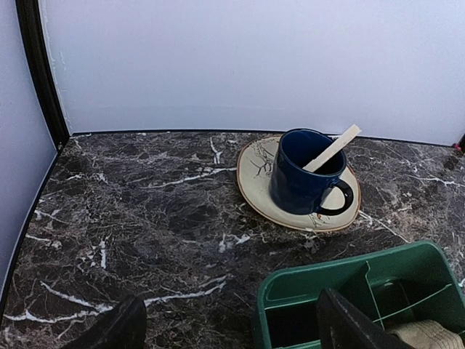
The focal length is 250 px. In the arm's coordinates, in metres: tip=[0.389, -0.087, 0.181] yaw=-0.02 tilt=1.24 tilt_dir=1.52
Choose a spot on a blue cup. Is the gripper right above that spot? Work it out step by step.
Blue cup: pixel (299, 190)
Spot straight below the gripper: below the picture
Error right in the picture ≈ 0.096 m
Error up in the picture ≈ 0.169 m
Picture right, in the arm's axes = (cos(yaw), sin(yaw)) = (cos(-0.02), sin(-0.02)) = (1.000, -0.020)
Picture up, in the arm's axes = (-sin(yaw), cos(yaw)) = (0.020, 1.000)
Move = error right × picture right + error up × picture up = 0.096 × (1.000, -0.020) + 0.169 × (0.020, 1.000) = (0.099, 0.167) m
New position = tip + move = (0.389, -0.087) + (0.099, 0.167) = (0.488, 0.080) m
Distance to move = √(0.099² + 0.167²) = 0.194 m
Lined up (within 0.02 m)? 0.194 ≥ 0.02, so no
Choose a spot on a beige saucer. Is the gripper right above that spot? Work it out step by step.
Beige saucer: pixel (257, 155)
Spot straight below the gripper: below the picture
Error right in the picture ≈ 0.062 m
Error up in the picture ≈ 0.284 m
Picture right, in the arm's axes = (cos(yaw), sin(yaw)) = (cos(-0.02), sin(-0.02)) = (1.000, -0.020)
Picture up, in the arm's axes = (-sin(yaw), cos(yaw)) = (0.020, 1.000)
Move = error right × picture right + error up × picture up = 0.062 × (1.000, -0.020) + 0.284 × (0.020, 1.000) = (0.068, 0.283) m
New position = tip + move = (0.389, -0.087) + (0.068, 0.283) = (0.457, 0.196) m
Distance to move = √(0.068² + 0.283²) = 0.291 m
Lined up (within 0.02 m)? 0.291 ≥ 0.02, so no
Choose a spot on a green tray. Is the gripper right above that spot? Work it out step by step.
Green tray: pixel (404, 283)
Spot straight below the gripper: below the picture
Error right in the picture ≈ 0.256 m
Error up in the picture ≈ 0.057 m
Picture right, in the arm's axes = (cos(yaw), sin(yaw)) = (cos(-0.02), sin(-0.02)) = (1.000, -0.020)
Picture up, in the arm's axes = (-sin(yaw), cos(yaw)) = (0.020, 1.000)
Move = error right × picture right + error up × picture up = 0.256 × (1.000, -0.020) + 0.057 × (0.020, 1.000) = (0.257, 0.052) m
New position = tip + move = (0.389, -0.087) + (0.257, 0.052) = (0.646, -0.035) m
Distance to move = √(0.257² + 0.052²) = 0.262 m
Lined up (within 0.02 m)? 0.262 ≥ 0.02, so no
